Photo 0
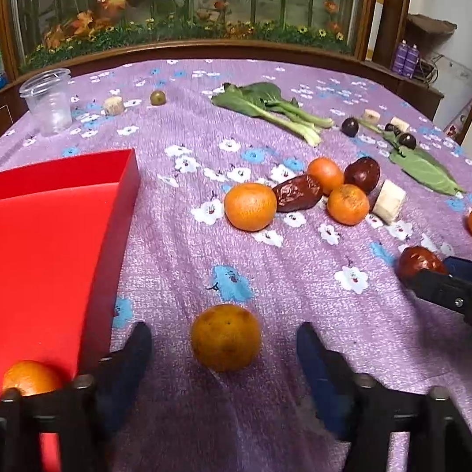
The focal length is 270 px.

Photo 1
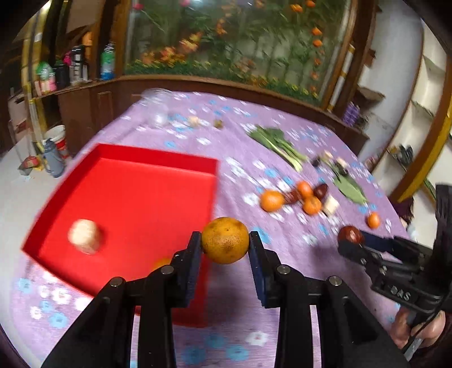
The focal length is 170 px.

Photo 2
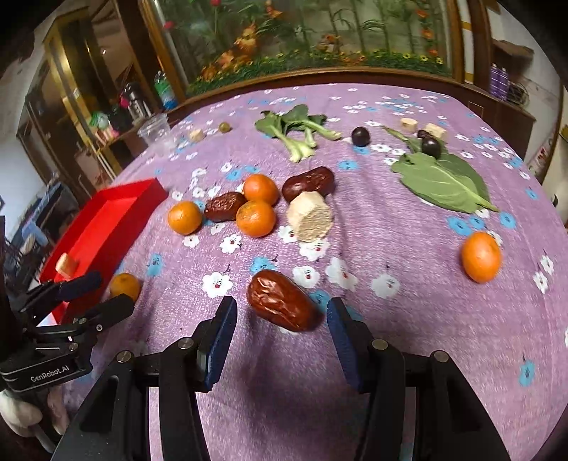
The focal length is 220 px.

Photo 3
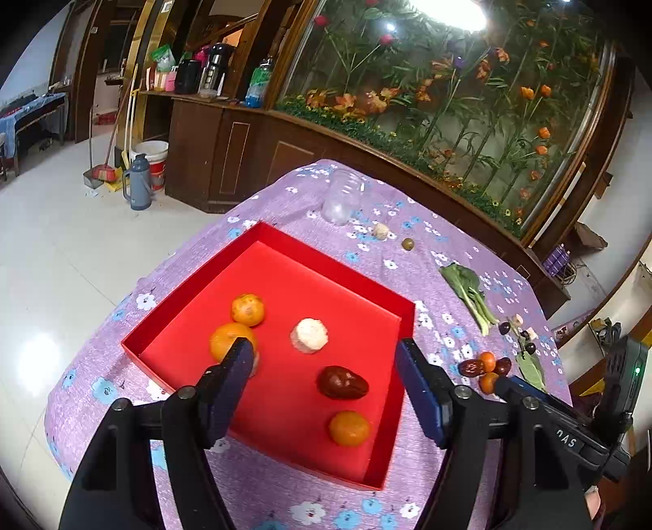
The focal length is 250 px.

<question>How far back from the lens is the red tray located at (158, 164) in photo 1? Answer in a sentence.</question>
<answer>Looking through the camera, the red tray located at (158, 164) in photo 1 is about 0.279 metres away.</answer>
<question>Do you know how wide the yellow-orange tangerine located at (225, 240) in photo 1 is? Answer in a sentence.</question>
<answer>For the yellow-orange tangerine located at (225, 240) in photo 1, the width is 0.029 metres.</answer>
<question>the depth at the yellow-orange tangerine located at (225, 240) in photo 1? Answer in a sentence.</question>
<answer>Relative to the camera, the yellow-orange tangerine located at (225, 240) in photo 1 sits at a depth of 0.099 metres.</answer>
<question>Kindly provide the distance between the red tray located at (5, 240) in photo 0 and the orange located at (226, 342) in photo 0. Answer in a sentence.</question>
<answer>The segment joining the red tray located at (5, 240) in photo 0 and the orange located at (226, 342) in photo 0 has a length of 0.204 metres.</answer>
